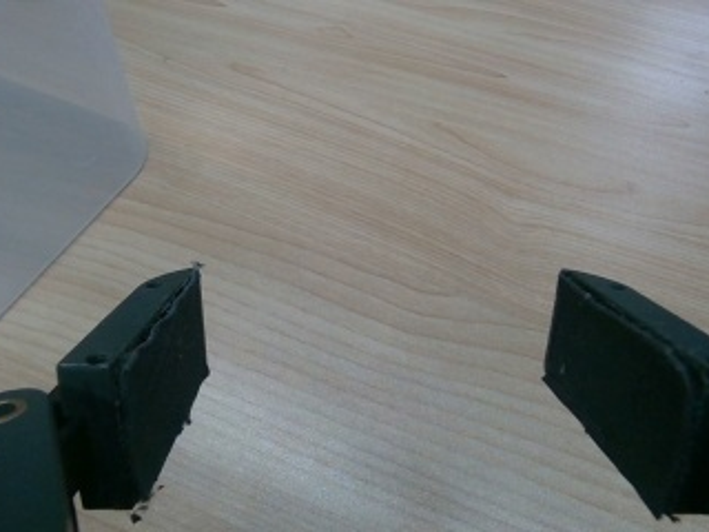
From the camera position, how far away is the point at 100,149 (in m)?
0.187

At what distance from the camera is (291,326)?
0.175 metres

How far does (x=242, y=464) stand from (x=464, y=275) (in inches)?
4.22

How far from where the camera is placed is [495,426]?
16.0 cm

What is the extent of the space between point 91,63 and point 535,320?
0.188 meters

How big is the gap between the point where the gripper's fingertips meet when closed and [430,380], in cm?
6.8

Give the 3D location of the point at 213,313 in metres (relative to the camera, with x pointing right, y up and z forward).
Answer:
(-0.052, -0.018, 0.175)

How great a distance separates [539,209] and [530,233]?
0.016 metres

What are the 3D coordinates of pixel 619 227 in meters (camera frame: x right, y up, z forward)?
(0.115, 0.017, 0.214)

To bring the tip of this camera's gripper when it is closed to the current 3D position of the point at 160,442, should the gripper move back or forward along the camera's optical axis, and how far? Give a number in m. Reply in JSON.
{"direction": "back", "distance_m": 0.037}

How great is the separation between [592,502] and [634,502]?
0.013 meters

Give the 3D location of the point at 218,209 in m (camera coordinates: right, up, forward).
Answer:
(-0.058, 0.024, 0.204)

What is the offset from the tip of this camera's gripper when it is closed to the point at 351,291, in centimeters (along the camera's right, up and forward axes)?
(-0.5, -0.3, 7.3)

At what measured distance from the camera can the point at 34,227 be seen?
0.553 ft

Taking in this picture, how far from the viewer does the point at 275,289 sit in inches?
7.21

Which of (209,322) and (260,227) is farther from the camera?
(260,227)

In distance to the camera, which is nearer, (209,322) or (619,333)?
(619,333)

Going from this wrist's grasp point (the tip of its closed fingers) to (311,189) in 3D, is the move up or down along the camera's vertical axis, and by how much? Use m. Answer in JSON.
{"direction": "up", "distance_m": 0.040}

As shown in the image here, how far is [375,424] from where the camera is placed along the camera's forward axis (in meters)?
0.157

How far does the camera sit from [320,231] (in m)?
0.201

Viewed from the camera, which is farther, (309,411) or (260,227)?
(260,227)

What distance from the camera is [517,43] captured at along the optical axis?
294mm

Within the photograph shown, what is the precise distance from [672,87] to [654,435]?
27.6cm

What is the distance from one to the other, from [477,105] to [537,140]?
0.121 feet

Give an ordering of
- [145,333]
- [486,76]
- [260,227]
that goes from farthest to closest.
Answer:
[486,76]
[260,227]
[145,333]

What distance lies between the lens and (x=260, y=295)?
181mm

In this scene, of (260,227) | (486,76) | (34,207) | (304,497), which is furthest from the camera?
(486,76)
